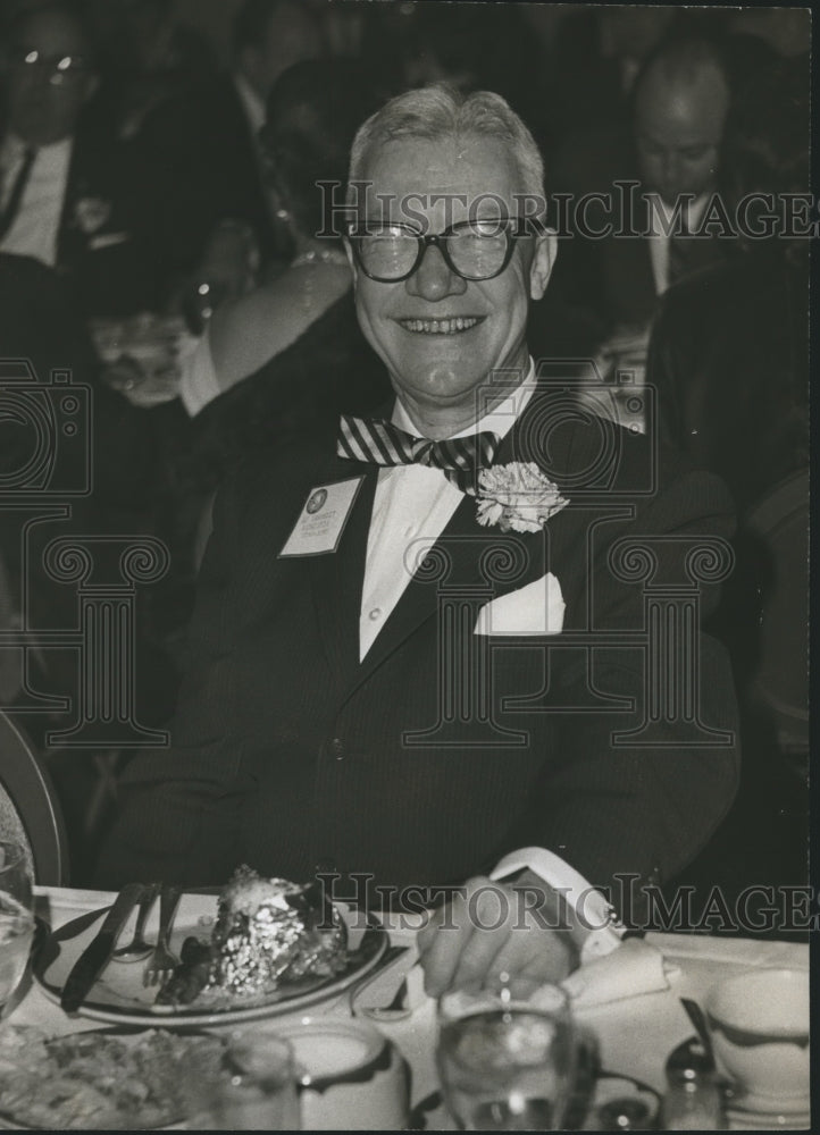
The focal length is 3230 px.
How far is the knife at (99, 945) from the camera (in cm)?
231.5
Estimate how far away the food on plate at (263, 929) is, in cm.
227.8
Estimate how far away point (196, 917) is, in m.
2.284
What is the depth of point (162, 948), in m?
2.321
